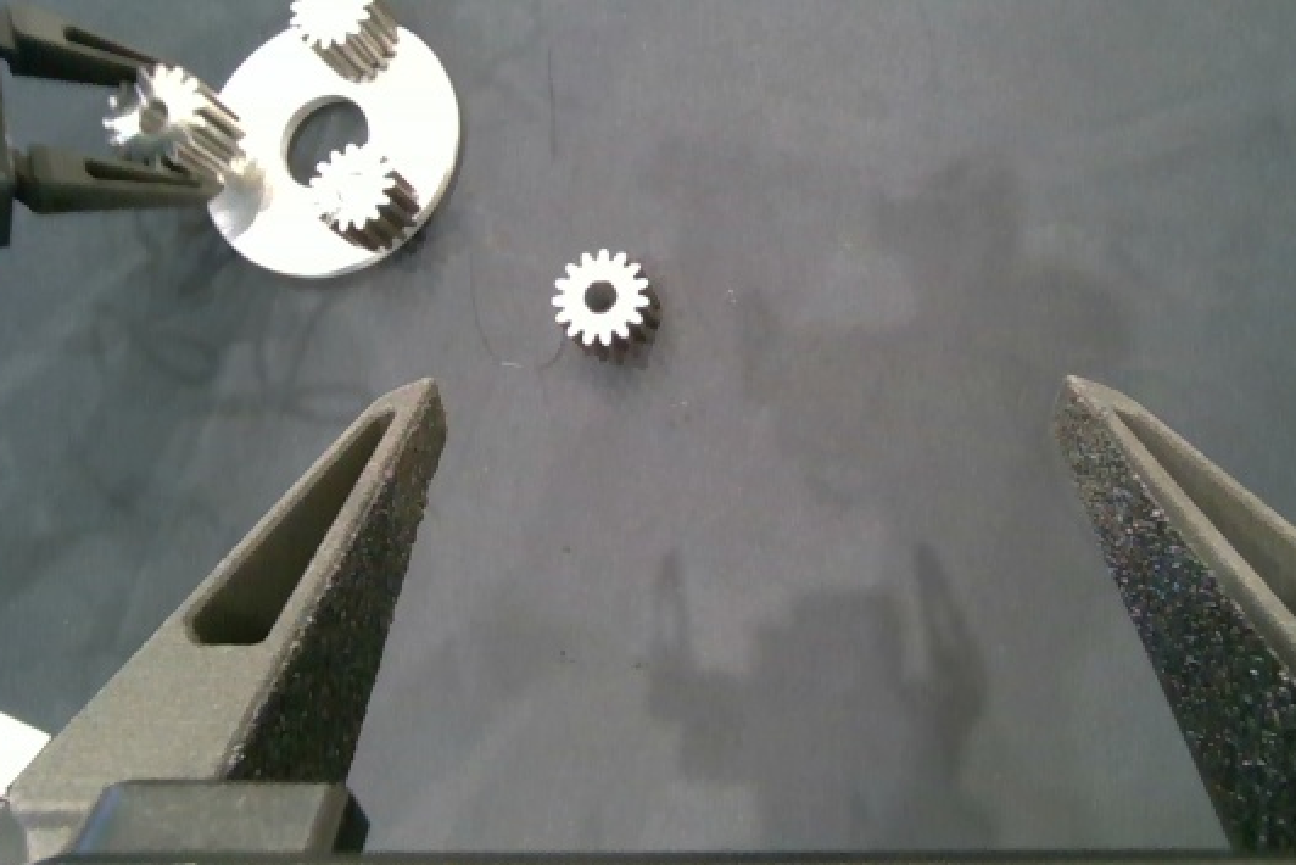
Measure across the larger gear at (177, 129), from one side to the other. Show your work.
Real span ~ 4.1 cm
Edges: (168, 166), (191, 76)
Apparent span = sqrt((191 - 168)**2 + (166 - 76)**2) = 93 px
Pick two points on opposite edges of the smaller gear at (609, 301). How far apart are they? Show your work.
Real span ~ 4.0 cm
Edges: (568, 335), (642, 276)
Apparent span = sqrt((642 - 568)**2 + (335 - 276)**2) = 95 px
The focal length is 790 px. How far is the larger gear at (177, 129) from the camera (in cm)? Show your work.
Distance = focal length * real span / apparent span = 790 * 4.1 / 93 = 34.8 cm
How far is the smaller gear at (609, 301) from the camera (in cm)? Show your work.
Distance = focal length * real span / apparent span = 790 * 4.0 / 95 = 33.3 cm
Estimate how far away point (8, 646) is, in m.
0.385
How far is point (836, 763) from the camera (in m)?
0.309
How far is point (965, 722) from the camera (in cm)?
30.3
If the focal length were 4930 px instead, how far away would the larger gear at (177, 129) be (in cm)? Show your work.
Distance = focal length * real span / apparent span = 4930 * 4.1 / 93 = 217.3 cm
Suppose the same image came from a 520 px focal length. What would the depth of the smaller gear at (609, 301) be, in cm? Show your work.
Distance = focal length * real span / apparent span = 520 * 4.0 / 95 = 21.9 cm
